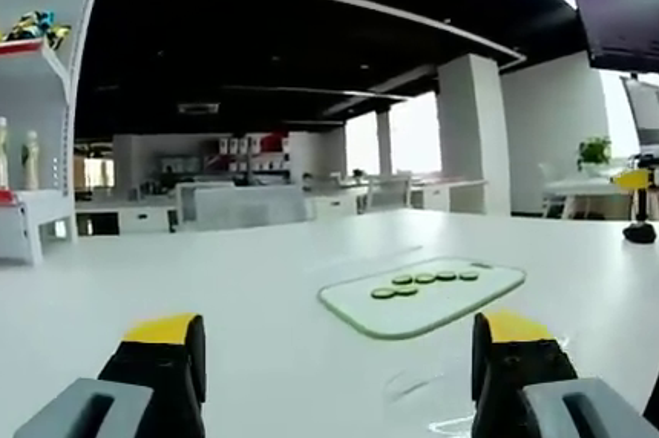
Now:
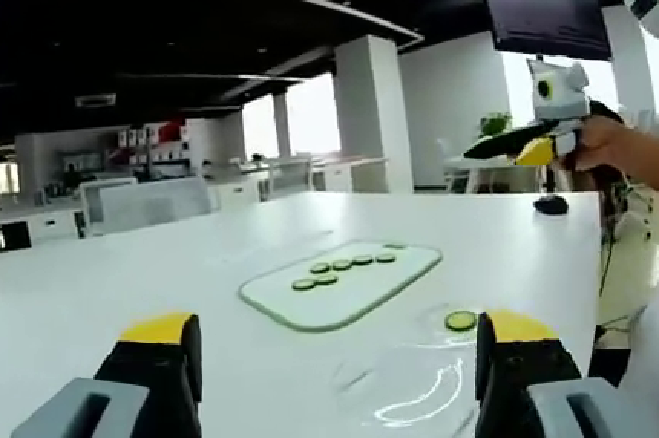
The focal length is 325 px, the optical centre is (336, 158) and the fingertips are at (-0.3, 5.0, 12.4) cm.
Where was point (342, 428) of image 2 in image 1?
[389, 435]
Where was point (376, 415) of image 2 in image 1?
[430, 427]
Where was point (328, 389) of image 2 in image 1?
[381, 396]
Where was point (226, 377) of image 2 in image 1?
[286, 376]
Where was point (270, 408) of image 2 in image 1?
[322, 406]
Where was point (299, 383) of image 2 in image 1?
[357, 386]
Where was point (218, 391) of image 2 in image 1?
[274, 384]
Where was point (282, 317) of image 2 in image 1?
[357, 323]
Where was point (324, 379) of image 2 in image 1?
[379, 385]
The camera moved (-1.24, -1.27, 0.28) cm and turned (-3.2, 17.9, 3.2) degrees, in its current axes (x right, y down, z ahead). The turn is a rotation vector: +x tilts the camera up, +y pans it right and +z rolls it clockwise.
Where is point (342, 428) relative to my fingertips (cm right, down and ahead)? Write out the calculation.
Match in image 1: (389, 435)
Lens distortion: too large to triangulate
Depth ≈ 16.9 cm
Right of the camera ≈ 0.4 cm
Down from the camera ≈ 18.9 cm
From the fingertips = (right, down, depth) - fingertips = (0.4, 18.9, 16.9) - (-0.3, 5.0, 12.4) = (0.7, 13.9, 4.5) cm
If I closed now, would that point be between the fingertips? no
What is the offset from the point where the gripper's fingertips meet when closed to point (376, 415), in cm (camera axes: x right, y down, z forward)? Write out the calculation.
Match in image 1: (430, 427)
Lens distortion: too large to triangulate
Depth ≈ 17.8 cm
Right of the camera ≈ 2.9 cm
Down from the camera ≈ 18.5 cm
From the fingertips = (right, down, depth) - fingertips = (2.9, 18.5, 17.8) - (-0.3, 5.0, 12.4) = (3.2, 13.5, 5.4) cm
If I closed now, would that point be between the fingertips? no
